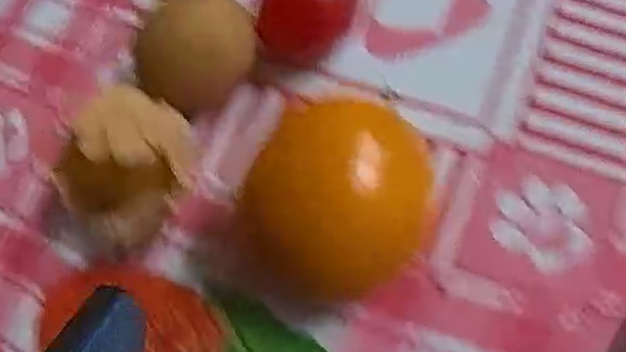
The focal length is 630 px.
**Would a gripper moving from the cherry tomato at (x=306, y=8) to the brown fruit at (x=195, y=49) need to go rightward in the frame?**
No.

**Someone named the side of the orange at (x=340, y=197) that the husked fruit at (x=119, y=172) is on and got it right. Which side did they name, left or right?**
Left.

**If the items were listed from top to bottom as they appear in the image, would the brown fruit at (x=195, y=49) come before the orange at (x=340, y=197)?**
Yes.

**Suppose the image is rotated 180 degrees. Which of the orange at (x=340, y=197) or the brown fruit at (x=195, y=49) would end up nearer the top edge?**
The orange.

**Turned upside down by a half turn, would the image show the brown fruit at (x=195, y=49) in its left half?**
No.

